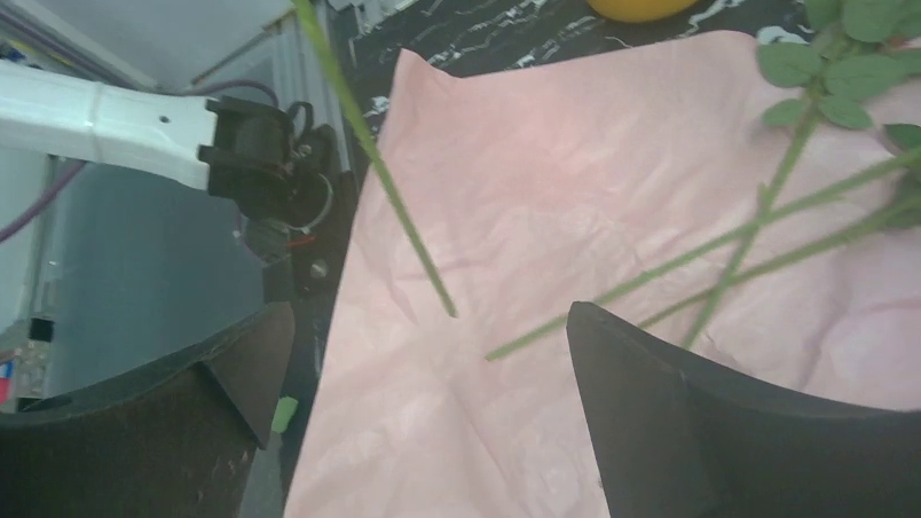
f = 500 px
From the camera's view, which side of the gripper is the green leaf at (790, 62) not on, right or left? left
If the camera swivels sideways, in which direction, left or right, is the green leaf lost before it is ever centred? left
